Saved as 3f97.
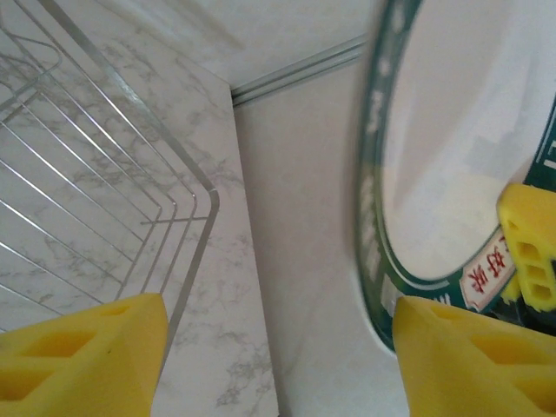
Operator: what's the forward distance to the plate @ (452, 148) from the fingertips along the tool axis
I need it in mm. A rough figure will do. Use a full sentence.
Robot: The along-axis distance from the fingertips to the plate @ (452, 148) works out to 57 mm.
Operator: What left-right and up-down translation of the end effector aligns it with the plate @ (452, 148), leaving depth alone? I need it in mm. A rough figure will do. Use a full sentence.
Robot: To center the plate @ (452, 148) on the tool axis, the gripper moves 65 mm right and 29 mm up.
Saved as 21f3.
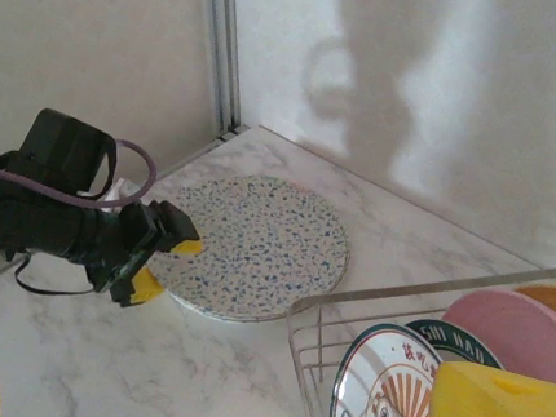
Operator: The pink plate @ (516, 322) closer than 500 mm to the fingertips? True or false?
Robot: true
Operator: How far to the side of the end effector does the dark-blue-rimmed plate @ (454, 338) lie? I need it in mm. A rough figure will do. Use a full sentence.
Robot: The lateral offset of the dark-blue-rimmed plate @ (454, 338) from the gripper fingertips is 171 mm right.
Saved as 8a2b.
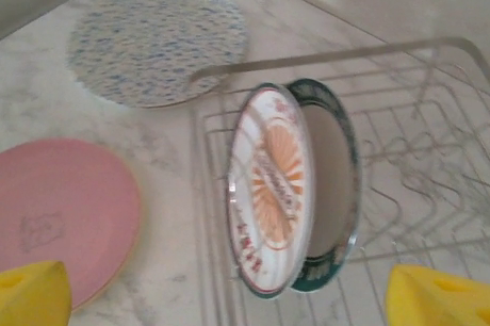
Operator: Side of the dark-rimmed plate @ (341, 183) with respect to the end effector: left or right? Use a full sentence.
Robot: Relative to my fingers, the dark-rimmed plate @ (341, 183) is on my right.
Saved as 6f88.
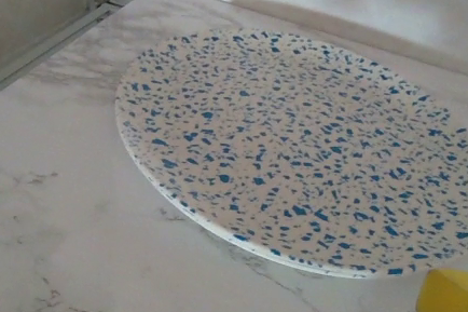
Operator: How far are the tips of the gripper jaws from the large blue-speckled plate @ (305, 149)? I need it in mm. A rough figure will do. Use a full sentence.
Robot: The distance separating the large blue-speckled plate @ (305, 149) from the fingertips is 193 mm.
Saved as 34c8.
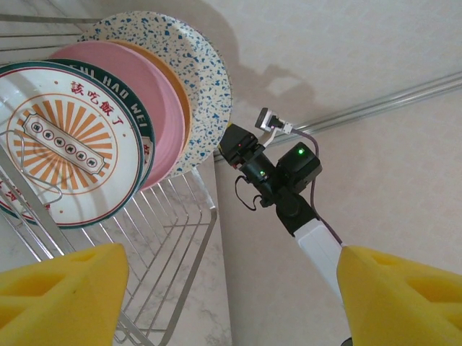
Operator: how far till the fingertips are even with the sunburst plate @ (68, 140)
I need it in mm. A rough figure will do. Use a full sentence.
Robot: Projected onto the approach axis, the distance from the fingertips to the sunburst plate @ (68, 140) comes to 207 mm.
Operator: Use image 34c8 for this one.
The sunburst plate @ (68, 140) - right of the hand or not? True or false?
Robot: false
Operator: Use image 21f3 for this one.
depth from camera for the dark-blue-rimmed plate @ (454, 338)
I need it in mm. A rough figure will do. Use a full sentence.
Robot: From the lens, the dark-blue-rimmed plate @ (454, 338) is about 361 mm away.
